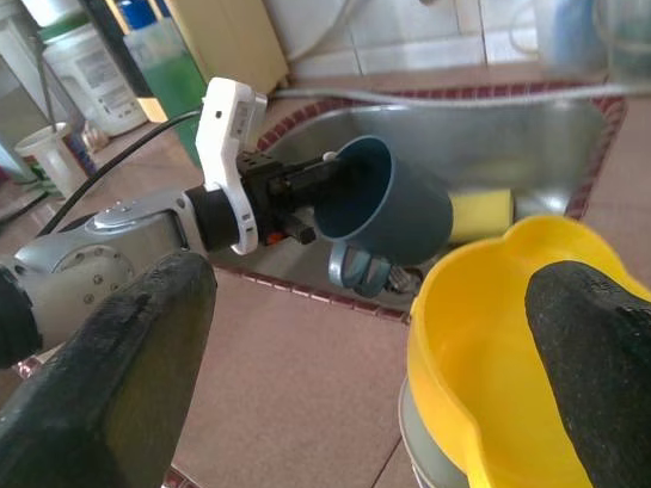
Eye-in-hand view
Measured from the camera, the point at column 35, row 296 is 0.249 metres away.
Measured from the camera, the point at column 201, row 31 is 0.621 metres away.
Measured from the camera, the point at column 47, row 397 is 0.057 metres away.
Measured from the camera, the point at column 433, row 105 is 0.569 metres away.
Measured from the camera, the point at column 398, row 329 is 0.302 metres away.
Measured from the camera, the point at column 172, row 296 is 0.080 metres away.
